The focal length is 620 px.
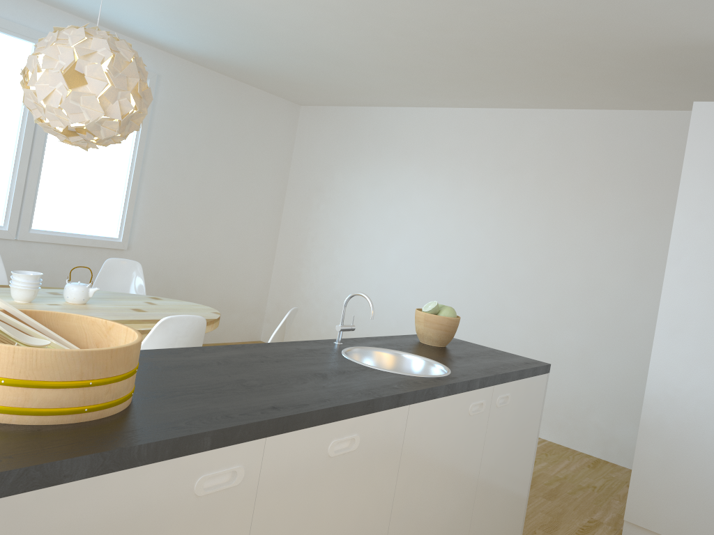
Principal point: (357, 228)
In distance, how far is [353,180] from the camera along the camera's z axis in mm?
6430

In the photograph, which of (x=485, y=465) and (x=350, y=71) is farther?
(x=350, y=71)

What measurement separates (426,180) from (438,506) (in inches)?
161

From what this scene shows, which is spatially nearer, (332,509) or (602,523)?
(332,509)

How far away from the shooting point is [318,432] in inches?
59.2

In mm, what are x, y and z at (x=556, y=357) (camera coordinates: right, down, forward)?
(1609, 1039, 4989)

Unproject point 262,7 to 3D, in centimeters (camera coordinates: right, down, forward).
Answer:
(-60, -141, 393)

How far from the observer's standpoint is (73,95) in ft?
9.72

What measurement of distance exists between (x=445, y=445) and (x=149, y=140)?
436 centimetres

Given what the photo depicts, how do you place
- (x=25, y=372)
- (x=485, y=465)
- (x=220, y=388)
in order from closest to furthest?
(x=25, y=372) → (x=220, y=388) → (x=485, y=465)

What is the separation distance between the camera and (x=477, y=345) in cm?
296

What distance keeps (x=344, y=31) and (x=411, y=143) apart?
6.79ft

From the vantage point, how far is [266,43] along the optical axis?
473cm

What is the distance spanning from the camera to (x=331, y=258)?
21.3 feet

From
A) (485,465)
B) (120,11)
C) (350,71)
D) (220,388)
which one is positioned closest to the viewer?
(220,388)

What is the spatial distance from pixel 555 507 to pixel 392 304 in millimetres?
2655

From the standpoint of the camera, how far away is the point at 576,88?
451 centimetres

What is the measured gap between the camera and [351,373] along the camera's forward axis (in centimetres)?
194

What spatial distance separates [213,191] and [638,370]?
413 centimetres

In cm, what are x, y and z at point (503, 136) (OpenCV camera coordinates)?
(130, -81, 547)

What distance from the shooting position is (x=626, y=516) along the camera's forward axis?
10.9 ft

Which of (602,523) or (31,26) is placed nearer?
(602,523)

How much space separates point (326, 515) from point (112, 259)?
3.53m
